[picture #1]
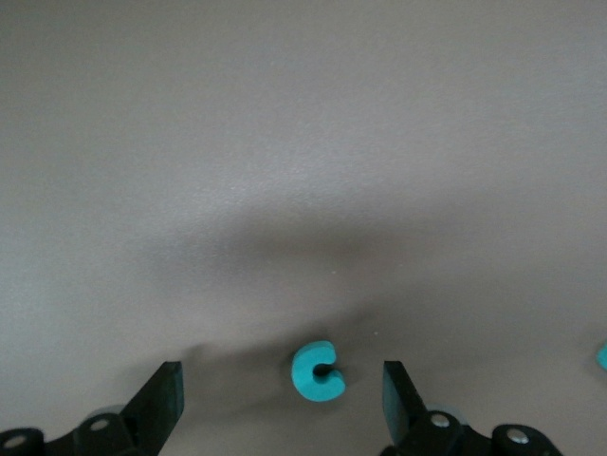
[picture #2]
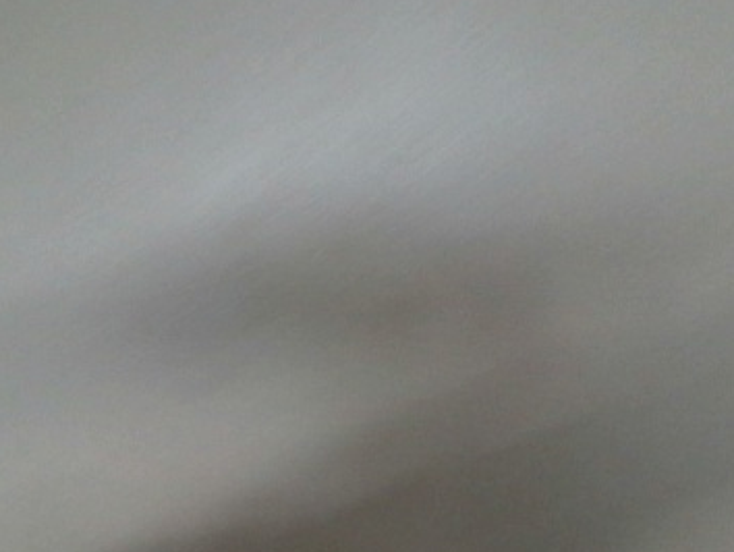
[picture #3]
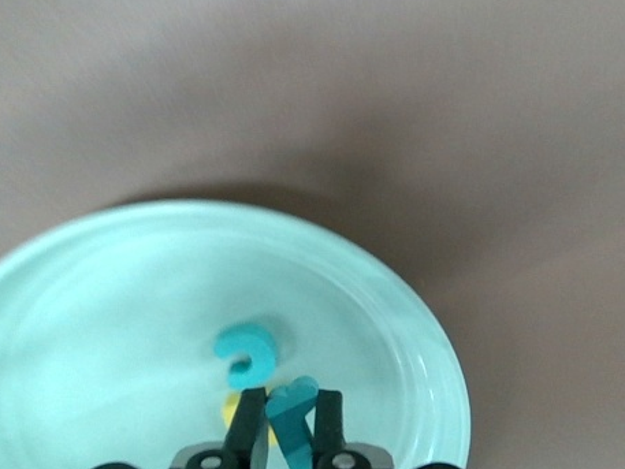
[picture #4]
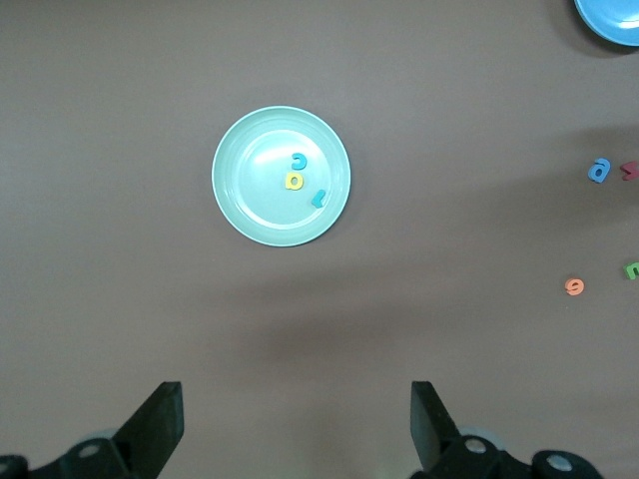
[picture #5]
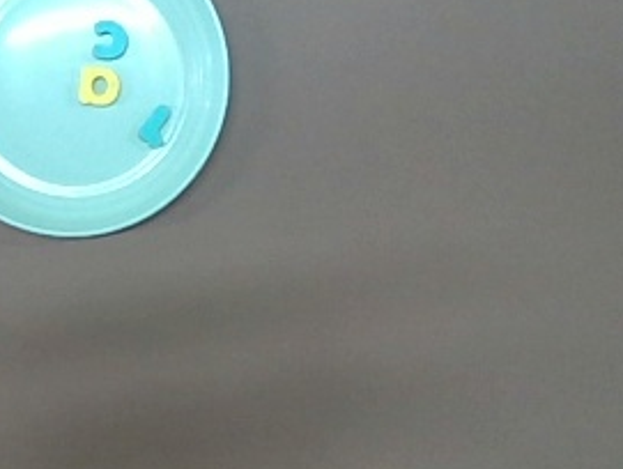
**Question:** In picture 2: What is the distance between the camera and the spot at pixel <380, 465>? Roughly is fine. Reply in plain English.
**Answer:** Around 20 cm.

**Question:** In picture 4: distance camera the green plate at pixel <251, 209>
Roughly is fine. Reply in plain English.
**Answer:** Its depth is about 57 cm.

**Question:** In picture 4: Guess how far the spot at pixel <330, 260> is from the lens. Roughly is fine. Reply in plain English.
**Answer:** 59 cm, roughly.

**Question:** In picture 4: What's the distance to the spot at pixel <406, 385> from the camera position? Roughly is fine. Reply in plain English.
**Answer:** I'd estimate 62 cm.

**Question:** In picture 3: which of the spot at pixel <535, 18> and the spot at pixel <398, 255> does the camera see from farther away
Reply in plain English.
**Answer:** The spot at pixel <398, 255> lies farther out.

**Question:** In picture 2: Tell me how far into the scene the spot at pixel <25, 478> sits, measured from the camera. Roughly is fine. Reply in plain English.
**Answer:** 20 cm, roughly.

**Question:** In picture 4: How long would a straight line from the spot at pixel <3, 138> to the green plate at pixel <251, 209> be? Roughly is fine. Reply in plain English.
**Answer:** Just about 38 cm.

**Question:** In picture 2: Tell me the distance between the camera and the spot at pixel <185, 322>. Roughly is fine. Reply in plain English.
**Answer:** It's roughly 20 cm from the lens.

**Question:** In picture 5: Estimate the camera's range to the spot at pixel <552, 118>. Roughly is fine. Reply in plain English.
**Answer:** Approximately 61 cm.

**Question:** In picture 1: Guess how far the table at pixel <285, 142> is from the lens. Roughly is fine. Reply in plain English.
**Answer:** 16 cm.

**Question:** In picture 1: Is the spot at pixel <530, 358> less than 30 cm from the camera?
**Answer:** yes

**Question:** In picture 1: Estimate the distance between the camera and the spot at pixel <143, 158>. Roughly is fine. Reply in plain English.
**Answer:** Approximately 16 cm.

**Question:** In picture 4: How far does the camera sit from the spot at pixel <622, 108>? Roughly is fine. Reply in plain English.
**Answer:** Somewhere near 56 cm.

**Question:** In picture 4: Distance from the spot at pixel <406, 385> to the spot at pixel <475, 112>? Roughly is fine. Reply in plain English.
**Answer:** Estimated: 43 cm.

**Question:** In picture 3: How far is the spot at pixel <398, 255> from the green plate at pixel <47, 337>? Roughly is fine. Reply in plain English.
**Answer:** It comes to 13 cm.

